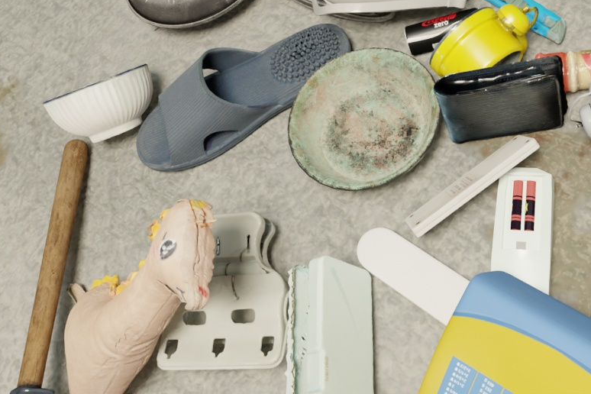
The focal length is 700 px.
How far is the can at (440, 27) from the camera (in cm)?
73.1
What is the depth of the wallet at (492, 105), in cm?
64.2
